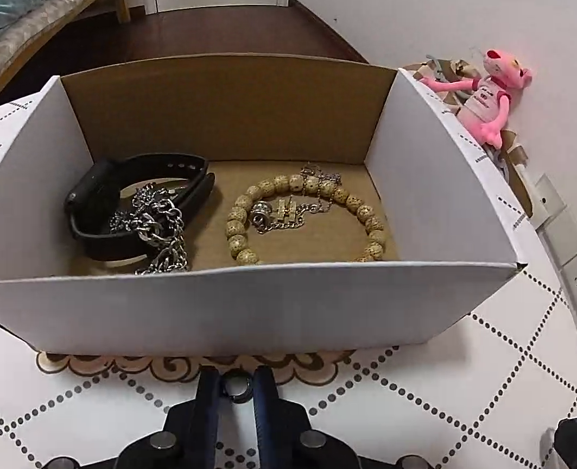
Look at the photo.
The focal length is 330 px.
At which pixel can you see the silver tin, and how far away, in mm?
I can't spot any silver tin.
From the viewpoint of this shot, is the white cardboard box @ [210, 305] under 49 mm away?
No.
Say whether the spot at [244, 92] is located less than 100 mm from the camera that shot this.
No.
